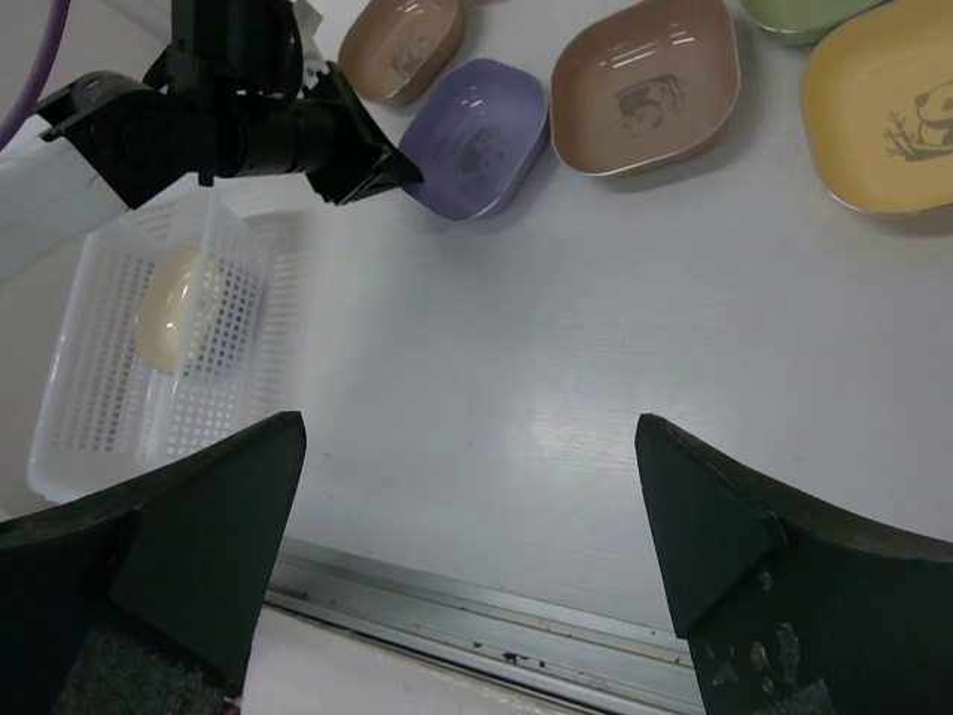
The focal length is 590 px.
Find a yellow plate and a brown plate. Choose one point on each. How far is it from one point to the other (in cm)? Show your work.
Yellow plate: at (879, 81), depth ≈ 37.9 cm
Brown plate: at (646, 85), depth ≈ 47.2 cm
Gap in the image plane ≈ 13.4 cm
Depth gap = 47.2 - 37.9 = 9.3 cm
Distance = √(gap in the image plane² + depth gap²) = √(13.4² + 9.3²) = 16.3 cm
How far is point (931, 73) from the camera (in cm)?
36.7
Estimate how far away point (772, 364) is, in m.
0.379
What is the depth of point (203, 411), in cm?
60.3
